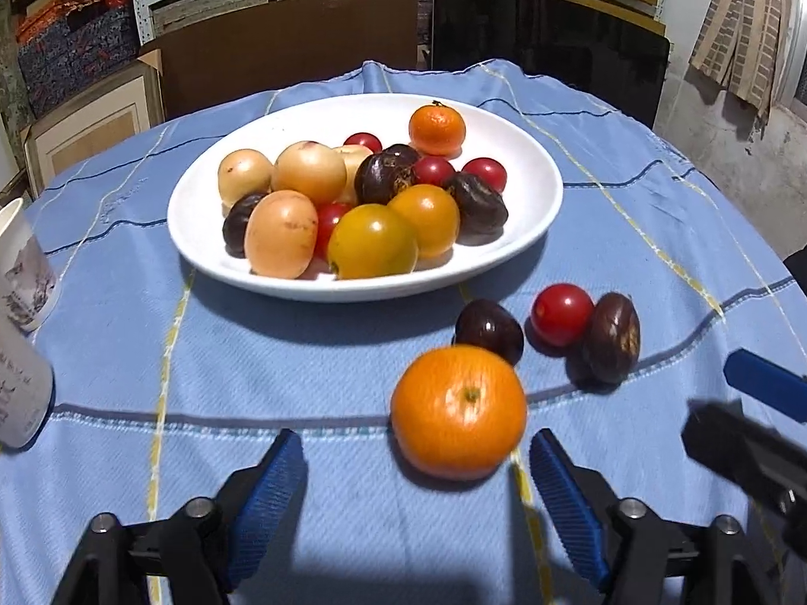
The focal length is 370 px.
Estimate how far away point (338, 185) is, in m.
0.169
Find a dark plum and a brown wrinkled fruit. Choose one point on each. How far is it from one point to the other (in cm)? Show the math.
Dark plum: pixel (489, 328), depth ≈ 14.2 cm
Brown wrinkled fruit: pixel (609, 336), depth ≈ 13.8 cm
Gap across the image ≈ 5.3 cm
Depth gap = 14.2 - 13.8 = 0.4 cm
Total distance = √(gap across the image² + depth gap²) = √(5.3² + 0.4²) = 5.3 cm
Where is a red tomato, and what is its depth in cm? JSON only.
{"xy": [561, 314], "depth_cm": 15.3}
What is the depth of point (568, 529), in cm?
7.9
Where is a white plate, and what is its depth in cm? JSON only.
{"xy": [514, 146], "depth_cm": 24.3}
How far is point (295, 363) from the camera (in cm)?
15.9
